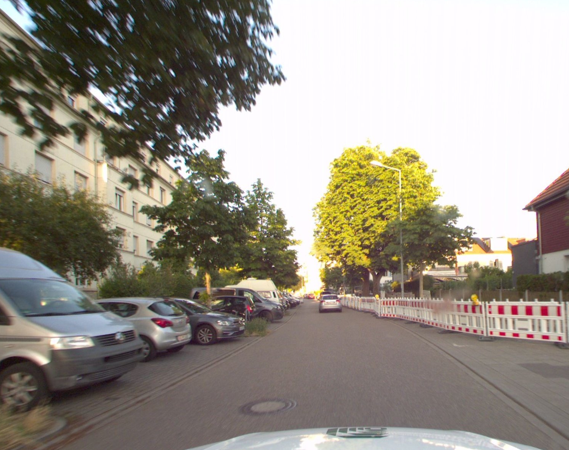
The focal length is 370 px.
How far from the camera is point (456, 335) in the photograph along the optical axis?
1027 centimetres

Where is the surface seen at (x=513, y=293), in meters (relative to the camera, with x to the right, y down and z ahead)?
(12.74, 3.60, 18.36)

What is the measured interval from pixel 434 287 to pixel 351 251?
851 centimetres

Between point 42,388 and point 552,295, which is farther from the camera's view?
point 552,295

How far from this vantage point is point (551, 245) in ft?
59.3

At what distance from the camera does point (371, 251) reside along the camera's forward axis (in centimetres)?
3547

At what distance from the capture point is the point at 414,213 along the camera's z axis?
19.8m

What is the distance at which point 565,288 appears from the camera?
14.1 metres

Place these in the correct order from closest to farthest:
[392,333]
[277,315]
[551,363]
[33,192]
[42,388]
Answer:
[42,388], [551,363], [392,333], [33,192], [277,315]

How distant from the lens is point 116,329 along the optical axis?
623 cm

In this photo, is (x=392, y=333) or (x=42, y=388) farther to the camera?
(x=392, y=333)

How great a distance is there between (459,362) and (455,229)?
12.5 m

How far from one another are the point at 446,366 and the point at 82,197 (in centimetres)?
1573

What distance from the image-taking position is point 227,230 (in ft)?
54.8

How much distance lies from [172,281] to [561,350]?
27.0 meters

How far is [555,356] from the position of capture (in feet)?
21.1

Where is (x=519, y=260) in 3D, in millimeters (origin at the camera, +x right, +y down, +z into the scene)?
(15899, 2130, 22580)

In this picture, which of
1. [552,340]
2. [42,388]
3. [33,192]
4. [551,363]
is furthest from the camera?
[33,192]

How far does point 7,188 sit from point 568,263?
78.4ft

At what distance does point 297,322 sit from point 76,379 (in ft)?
44.1

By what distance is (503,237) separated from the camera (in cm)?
4854

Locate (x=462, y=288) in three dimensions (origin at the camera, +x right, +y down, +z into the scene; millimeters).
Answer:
(13478, 4560, 25654)

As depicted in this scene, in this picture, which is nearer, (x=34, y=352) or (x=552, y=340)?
(x=34, y=352)
